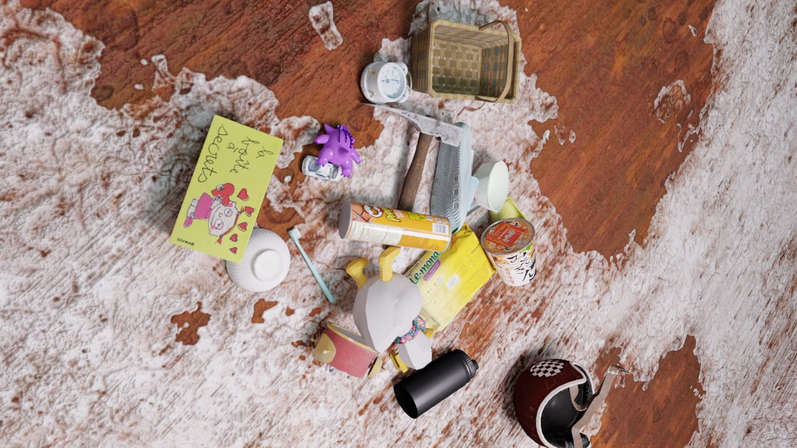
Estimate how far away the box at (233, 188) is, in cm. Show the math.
Edges: (249, 127), (204, 253)
Actual size across the view ≈ 22.4 cm
Size in the image = sqrt((249 - 204)^2 + (253 - 127)^2) = 134 px
Focal length ≈ 570 px
Depth = focal length * actual size / size in the image = 570 * 22.4 / 134 = 95.3 cm
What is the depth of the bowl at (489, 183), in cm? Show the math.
Edges: (491, 162), (491, 211)
Actual size across the view ≈ 11.4 cm
Size in the image = 211 - 162 = 49 px
Depth = focal length * actual size / size in the image = 570 * 11.4 / 49 = 132.6 cm
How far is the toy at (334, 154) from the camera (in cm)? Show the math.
Edges: (343, 125), (343, 176)
Actual size across the view ≈ 9.8 cm
Size in the image = 176 - 125 = 51 px
Depth = focal length * actual size / size in the image = 570 * 9.8 / 51 = 109.5 cm
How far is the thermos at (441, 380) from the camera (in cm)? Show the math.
Edges: (402, 409), (474, 360)
Actual size across the view ≈ 20.1 cm
Size in the image = sqrt((474 - 402)^2 + (409 - 360)^2) = 87 px
Depth = focal length * actual size / size in the image = 570 * 20.1 / 87 = 131.7 cm
